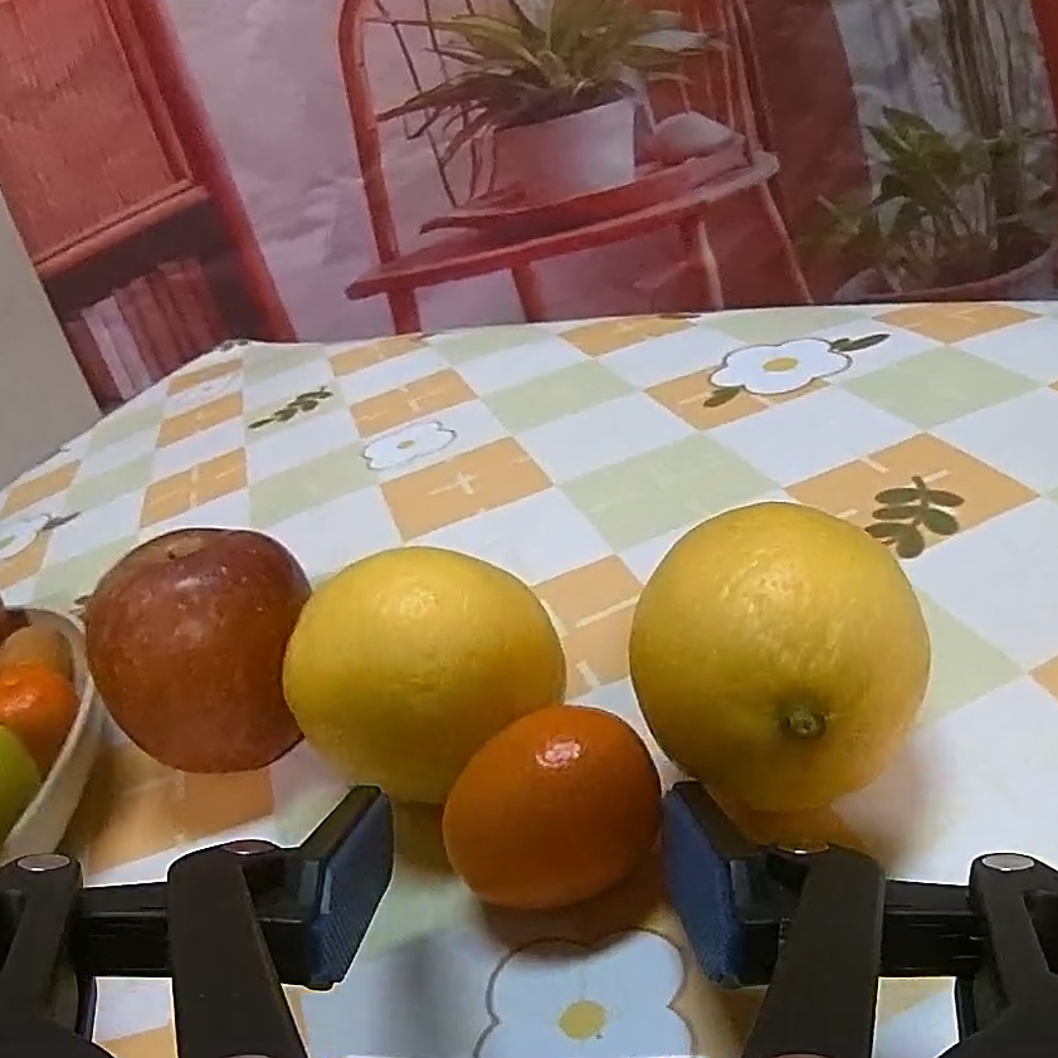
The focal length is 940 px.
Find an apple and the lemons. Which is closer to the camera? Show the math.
Apple: pixel (194, 668), depth: about 20.2 cm
Lemons: pixel (779, 656), depth: about 14.2 cm
Depths: 14.2 < 20.2
Closer: lemons
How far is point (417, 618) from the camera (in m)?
0.18
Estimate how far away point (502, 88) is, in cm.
79.1
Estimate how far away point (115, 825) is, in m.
0.23
